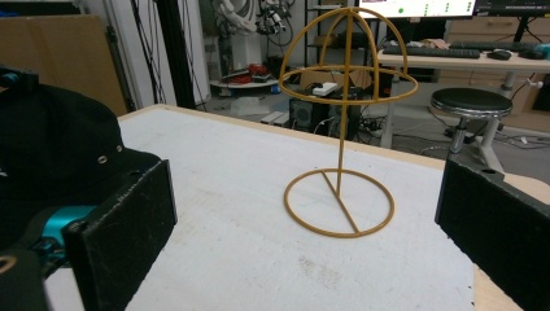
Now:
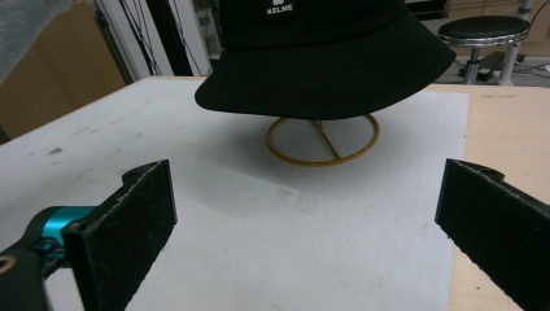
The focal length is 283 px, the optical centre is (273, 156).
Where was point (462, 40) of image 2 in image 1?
[452, 108]
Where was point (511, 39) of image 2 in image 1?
[496, 114]
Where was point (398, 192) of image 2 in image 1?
[416, 277]
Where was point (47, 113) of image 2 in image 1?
hidden
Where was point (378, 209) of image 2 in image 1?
[398, 294]
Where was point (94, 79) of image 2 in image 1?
[93, 91]
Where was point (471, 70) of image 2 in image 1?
[459, 135]
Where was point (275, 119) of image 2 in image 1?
[293, 178]
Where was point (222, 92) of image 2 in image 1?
moved
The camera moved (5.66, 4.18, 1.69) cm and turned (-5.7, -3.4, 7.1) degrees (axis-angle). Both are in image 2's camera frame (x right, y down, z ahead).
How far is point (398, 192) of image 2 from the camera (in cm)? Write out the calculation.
In image 1: (416, 277)
Lens distortion: small
With the camera's turn undone = (416, 277) rotated by (5.7, 3.4, -7.1) degrees = (445, 229)
Disparity in x = 445 - 398 = 47 px
Pixels from centre = 445 - 273 = 172 px
Depth = (focal length × move right - pixels from centre × move ahead) / disparity = (283 × 5.66 - 172 × 1.69) / 47 = (1601.78 - 290.68) / 47 = 1311.1 / 47 = 27.9 cm
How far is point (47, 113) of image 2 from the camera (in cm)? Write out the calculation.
In image 1: hidden, so can't triangulate
Estimated depth ≈ 174.7 cm
